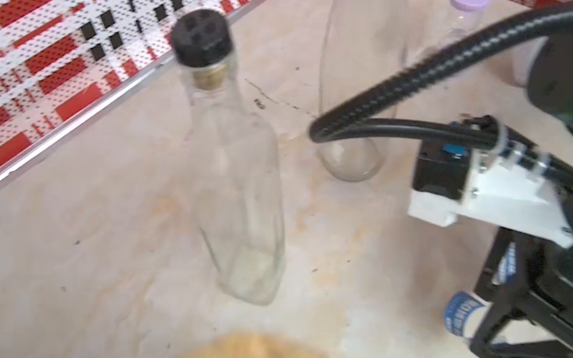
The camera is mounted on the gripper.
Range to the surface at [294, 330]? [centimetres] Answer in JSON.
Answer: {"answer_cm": 37.8}
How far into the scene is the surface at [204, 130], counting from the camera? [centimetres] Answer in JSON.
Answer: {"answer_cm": 22.7}
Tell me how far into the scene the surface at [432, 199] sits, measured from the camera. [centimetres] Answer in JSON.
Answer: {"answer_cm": 27.2}
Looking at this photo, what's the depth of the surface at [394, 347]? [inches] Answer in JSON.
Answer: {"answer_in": 14.5}
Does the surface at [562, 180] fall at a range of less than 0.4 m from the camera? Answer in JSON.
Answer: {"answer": true}
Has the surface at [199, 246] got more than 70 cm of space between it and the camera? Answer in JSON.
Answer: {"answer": false}
